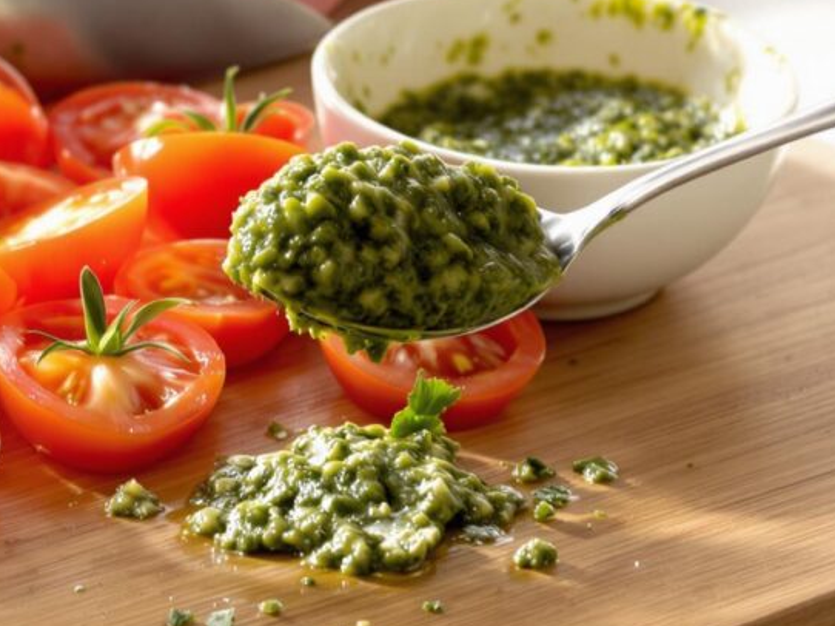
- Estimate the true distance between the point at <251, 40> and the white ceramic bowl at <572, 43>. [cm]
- Best guess: 8.6 cm.
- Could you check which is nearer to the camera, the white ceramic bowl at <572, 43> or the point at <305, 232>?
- The point at <305, 232>, it seems.
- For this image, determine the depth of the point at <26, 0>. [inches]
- Maybe 33.5 in.
